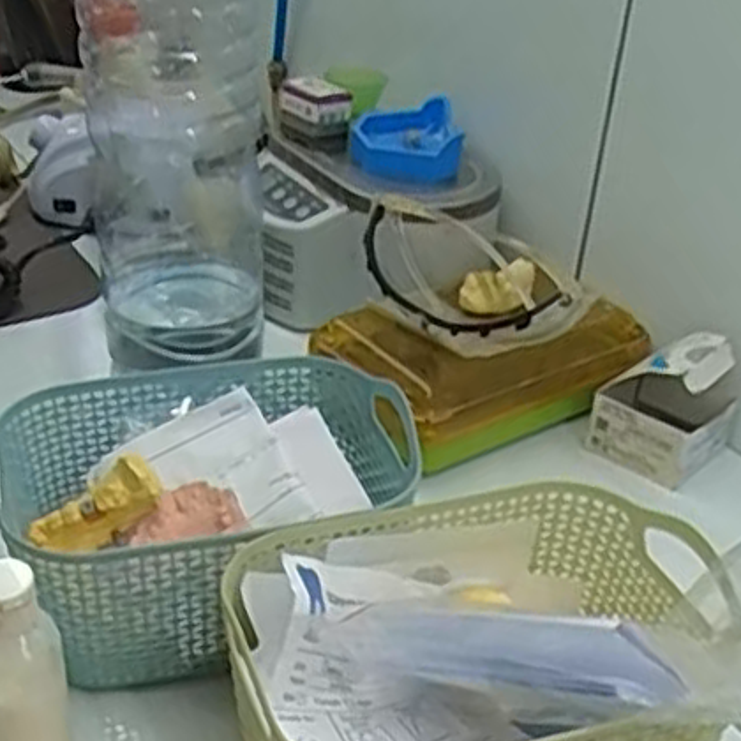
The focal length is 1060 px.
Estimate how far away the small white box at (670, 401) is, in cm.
55.6
